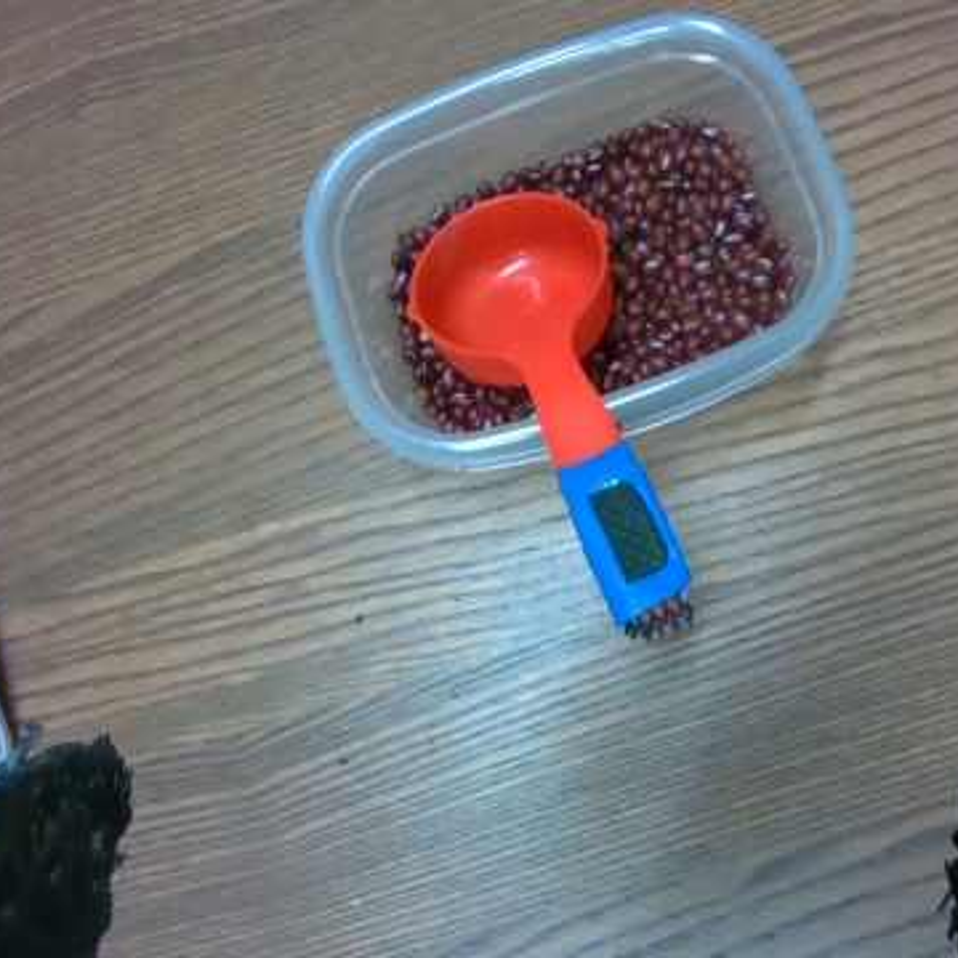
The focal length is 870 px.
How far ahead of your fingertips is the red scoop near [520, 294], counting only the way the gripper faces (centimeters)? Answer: about 22.6 cm
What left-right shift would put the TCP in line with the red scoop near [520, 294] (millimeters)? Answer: 13 mm left
